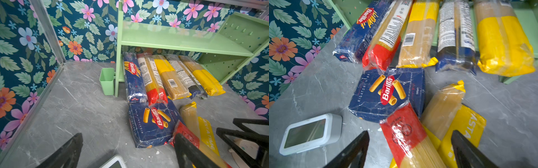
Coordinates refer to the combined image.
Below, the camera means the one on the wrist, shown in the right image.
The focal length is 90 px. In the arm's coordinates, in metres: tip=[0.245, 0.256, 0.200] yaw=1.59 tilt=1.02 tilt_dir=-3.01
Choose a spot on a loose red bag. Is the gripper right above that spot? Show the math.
Loose red bag: pixel (404, 131)
Spot straight below the gripper: (417, 138)
Offset right in the image: about -0.027 m
Offset up in the image: about 0.013 m
Image right, in the arm's axes = (cos(yaw), sin(yaw)) = (cos(1.59), sin(1.59)) = (-0.019, 1.000)
Image up, in the arm's axes = (-sin(yaw), cos(yaw)) = (-1.000, -0.019)
Move = offset right * image right + offset up * image up = -0.027 * (-0.019, 1.000) + 0.013 * (-1.000, -0.019) = (-0.012, -0.027) m
Goal = tip + move = (0.245, 0.256) + (-0.012, -0.027) = (0.233, 0.229) m
Length of the move = sqrt((-0.012)^2 + (-0.027)^2) = 0.030 m
Lined up (within 0.02 m)? 0.030 >= 0.02, so no
